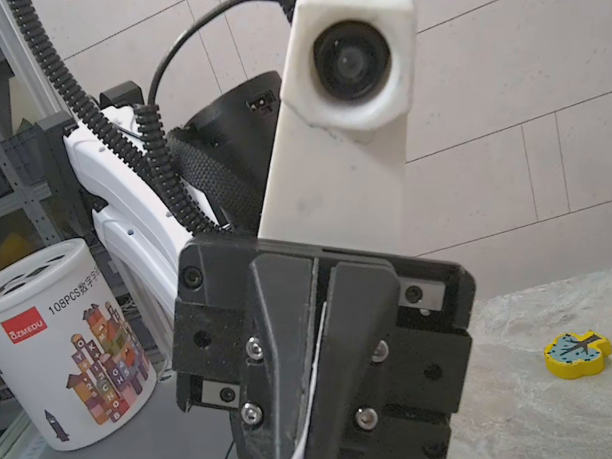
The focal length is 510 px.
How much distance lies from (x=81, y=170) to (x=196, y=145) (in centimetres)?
17.0

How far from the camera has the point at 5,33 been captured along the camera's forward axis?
63.2 centimetres

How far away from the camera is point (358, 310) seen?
0.14 metres

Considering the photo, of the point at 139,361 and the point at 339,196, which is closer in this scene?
the point at 339,196

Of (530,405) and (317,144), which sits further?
(530,405)

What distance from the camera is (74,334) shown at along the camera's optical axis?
632 millimetres

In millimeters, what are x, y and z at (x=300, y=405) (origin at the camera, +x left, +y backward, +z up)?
(2, -122, -41)

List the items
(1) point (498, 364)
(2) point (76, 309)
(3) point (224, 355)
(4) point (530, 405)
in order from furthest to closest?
(2) point (76, 309) > (1) point (498, 364) > (4) point (530, 405) > (3) point (224, 355)

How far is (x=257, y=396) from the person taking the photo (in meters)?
0.15

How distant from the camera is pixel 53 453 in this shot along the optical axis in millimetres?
685

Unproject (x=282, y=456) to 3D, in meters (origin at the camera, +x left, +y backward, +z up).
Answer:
(0.006, -0.114, -0.049)

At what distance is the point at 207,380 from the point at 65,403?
1.828 feet

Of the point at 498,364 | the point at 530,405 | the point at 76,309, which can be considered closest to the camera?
the point at 530,405

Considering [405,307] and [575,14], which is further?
[575,14]

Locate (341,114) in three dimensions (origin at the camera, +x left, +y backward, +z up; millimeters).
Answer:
(-9, -154, 30)

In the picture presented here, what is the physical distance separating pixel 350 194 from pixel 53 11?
65.1 cm

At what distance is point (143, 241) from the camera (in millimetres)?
358

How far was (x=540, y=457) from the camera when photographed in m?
0.42

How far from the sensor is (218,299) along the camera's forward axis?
168mm

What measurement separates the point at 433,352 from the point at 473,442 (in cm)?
33.8

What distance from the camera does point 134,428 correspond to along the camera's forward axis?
66.4 cm

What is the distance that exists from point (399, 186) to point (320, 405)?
73 mm

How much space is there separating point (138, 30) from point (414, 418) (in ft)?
2.03
